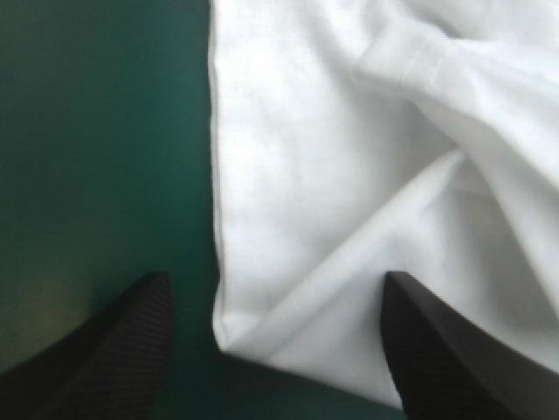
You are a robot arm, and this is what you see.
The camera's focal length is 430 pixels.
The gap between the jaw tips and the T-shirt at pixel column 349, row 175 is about 4.2 cm.
